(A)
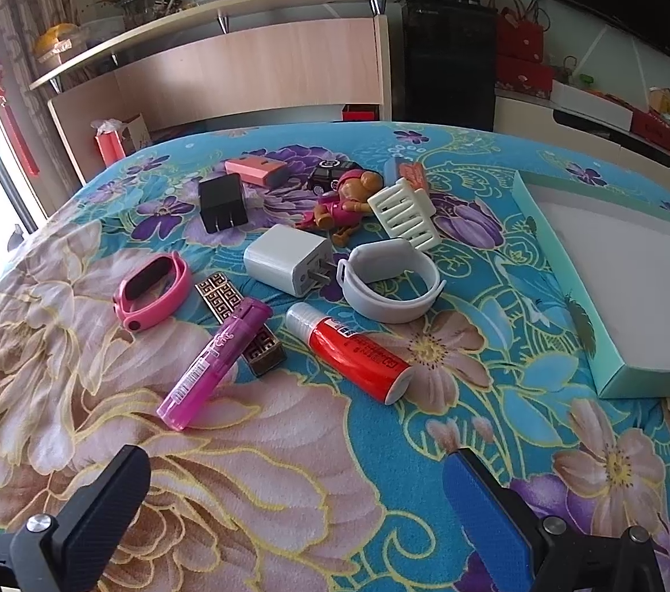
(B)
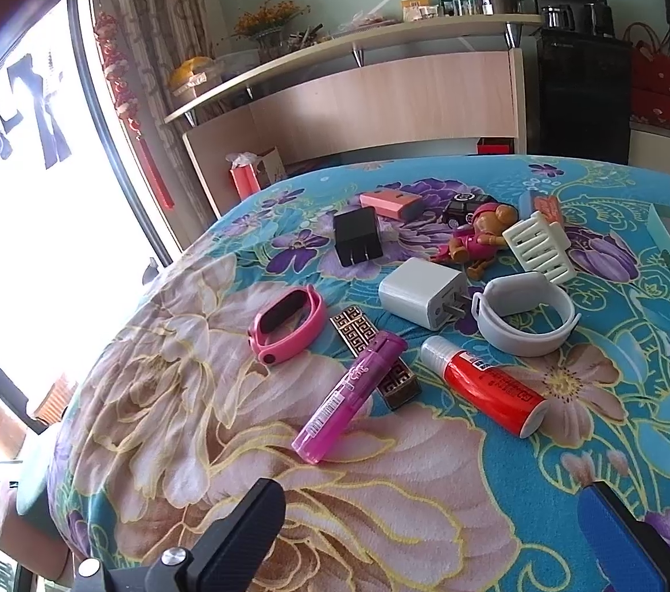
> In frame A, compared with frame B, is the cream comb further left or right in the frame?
left
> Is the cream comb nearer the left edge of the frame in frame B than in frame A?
no
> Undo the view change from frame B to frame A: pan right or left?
left
